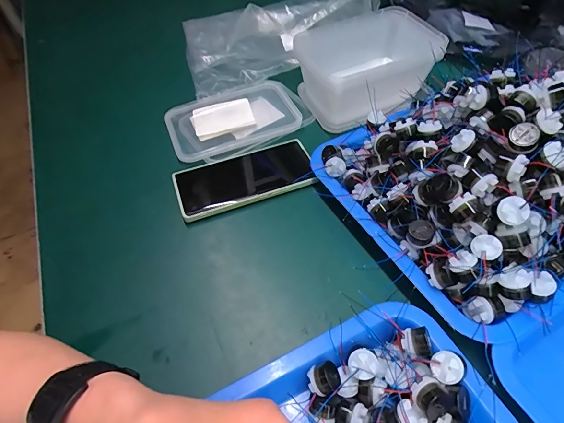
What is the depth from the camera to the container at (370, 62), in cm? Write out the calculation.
Opposite edges: (298, 88), (448, 43)
Physical span across the view ≈ 20.9 cm
Span in the image = √((448 − 298)² + (88 − 43)²) = 157 px
Focal length ≈ 350 px
Distance from the camera = focal length × physical span ÷ span in the image = 350 × 20.9 ÷ 157 = 46.6 cm
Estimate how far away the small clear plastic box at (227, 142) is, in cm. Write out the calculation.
Opposite edges: (170, 140), (293, 102)
Physical span across the view ≈ 17.3 cm
Span in the image = √((293 − 170)² + (140 − 102)²) = 129 px
Distance from the camera = focal length × physical span ÷ span in the image = 350 × 17.3 ÷ 129 = 46.9 cm
